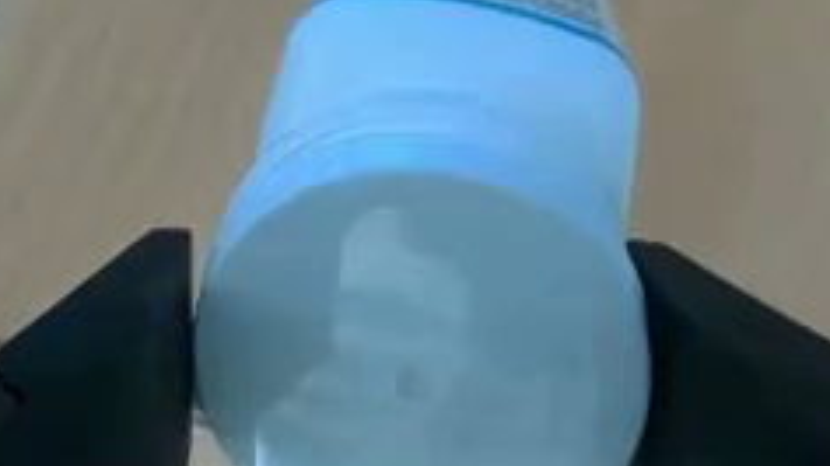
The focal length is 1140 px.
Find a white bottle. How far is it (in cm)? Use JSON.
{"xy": [418, 317], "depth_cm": 9.3}
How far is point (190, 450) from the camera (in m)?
0.075
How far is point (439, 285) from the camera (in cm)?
9.2
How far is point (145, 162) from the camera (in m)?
0.214
